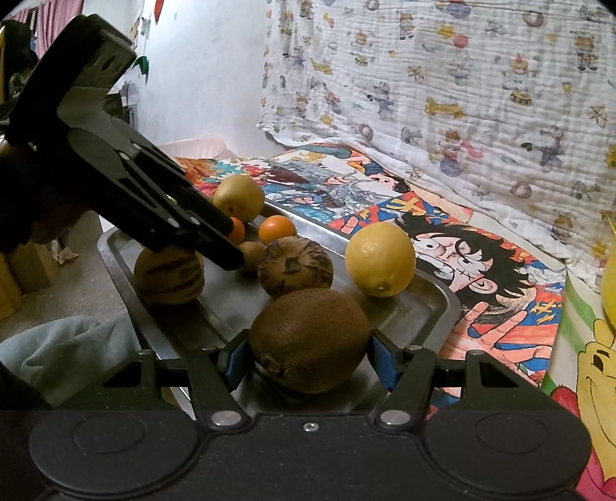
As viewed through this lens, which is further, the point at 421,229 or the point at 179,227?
the point at 421,229

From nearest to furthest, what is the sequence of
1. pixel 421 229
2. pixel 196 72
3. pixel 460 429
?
pixel 460 429, pixel 421 229, pixel 196 72

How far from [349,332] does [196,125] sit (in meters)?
1.450

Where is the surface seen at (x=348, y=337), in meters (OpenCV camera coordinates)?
(0.016, 0.030, 0.119)

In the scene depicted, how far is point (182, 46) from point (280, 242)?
1.694 meters

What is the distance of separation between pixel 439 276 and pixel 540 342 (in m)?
0.120

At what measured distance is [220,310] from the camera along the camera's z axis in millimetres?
202

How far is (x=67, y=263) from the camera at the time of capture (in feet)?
3.932

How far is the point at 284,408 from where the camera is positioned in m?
0.142

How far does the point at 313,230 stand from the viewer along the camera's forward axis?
0.980 feet

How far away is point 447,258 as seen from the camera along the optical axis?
285mm

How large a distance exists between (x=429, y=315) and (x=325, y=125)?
53.6 centimetres

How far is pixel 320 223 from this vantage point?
30.2 cm

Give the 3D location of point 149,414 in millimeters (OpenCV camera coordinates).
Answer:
(-36, 33, 51)

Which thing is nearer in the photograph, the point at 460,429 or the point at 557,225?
the point at 460,429

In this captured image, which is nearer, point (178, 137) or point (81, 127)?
point (81, 127)

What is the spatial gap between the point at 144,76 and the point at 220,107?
6.503 feet

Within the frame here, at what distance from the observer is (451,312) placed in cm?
19.9

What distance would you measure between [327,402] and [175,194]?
0.593 feet

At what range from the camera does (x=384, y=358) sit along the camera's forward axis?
0.107 m

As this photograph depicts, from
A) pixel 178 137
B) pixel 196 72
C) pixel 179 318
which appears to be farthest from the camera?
pixel 178 137

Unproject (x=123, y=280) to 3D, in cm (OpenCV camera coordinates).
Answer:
(-14.3, 1.1, 18.6)

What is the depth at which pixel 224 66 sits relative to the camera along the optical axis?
878 mm
